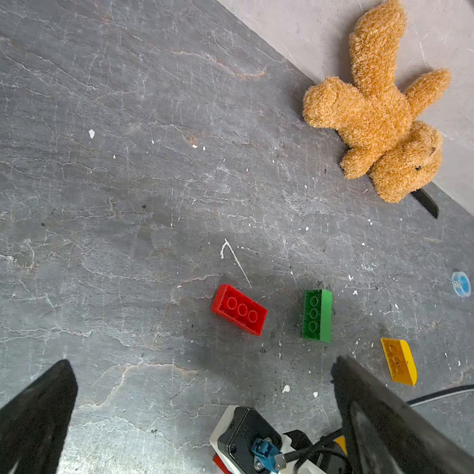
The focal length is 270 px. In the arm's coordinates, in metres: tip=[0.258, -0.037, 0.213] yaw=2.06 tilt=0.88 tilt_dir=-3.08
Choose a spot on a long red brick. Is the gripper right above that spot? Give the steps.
Long red brick: at (239, 310)
Where the gripper would land: (116, 339)
Gap right in the picture: about 0.132 m
Gap up in the picture: about 0.027 m
Picture right, in the arm's axes = (cos(yaw), sin(yaw)) = (cos(2.06), sin(2.06)) = (-0.470, 0.883)
Picture up, in the arm's axes = (-sin(yaw), cos(yaw)) = (-0.883, -0.470)
Move = gap right * picture right + gap up * picture up = 0.132 * (-0.470, 0.883) + 0.027 * (-0.883, -0.470) = (-0.086, 0.104) m
New position = tip + move = (0.258, -0.037) + (-0.086, 0.104) = (0.172, 0.067) m
Length of the move = sqrt((-0.086)^2 + 0.104^2) = 0.135 m
Lined up (within 0.02 m)? 0.135 >= 0.02, so no
